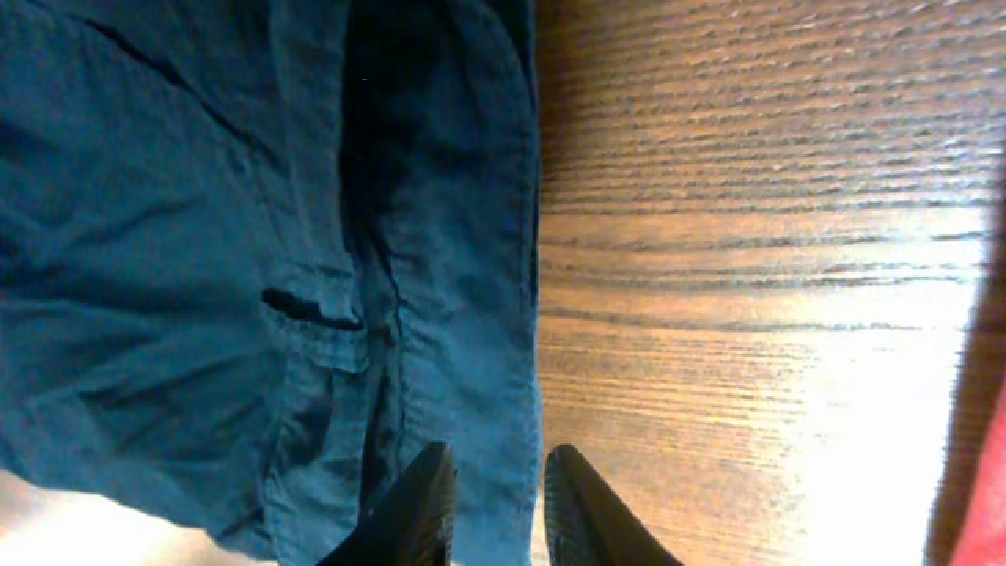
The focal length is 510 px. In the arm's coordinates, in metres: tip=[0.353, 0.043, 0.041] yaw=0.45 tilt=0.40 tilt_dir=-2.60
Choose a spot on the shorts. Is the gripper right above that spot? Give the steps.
Shorts: at (189, 269)
Going straight down, the gripper lands at: (570, 336)
Error right in the picture ≈ -0.117 m
Error up in the picture ≈ 0.006 m
Picture right, in the arm's axes = (cos(yaw), sin(yaw)) = (cos(0.45), sin(0.45)) = (0.900, 0.435)
Picture up, in the arm's axes = (-sin(yaw), cos(yaw)) = (-0.435, 0.900)
Move = error right · picture right + error up · picture up = -0.117 · (0.900, 0.435) + 0.006 · (-0.435, 0.900) = (-0.108, -0.045) m
New position = tip + move = (0.353, 0.043) + (-0.108, -0.045) = (0.245, -0.002) m
Distance to move = √((-0.108)² + (-0.045)²) = 0.117 m
Lined up (within 0.02 m)? 0.117 ≥ 0.02, so no
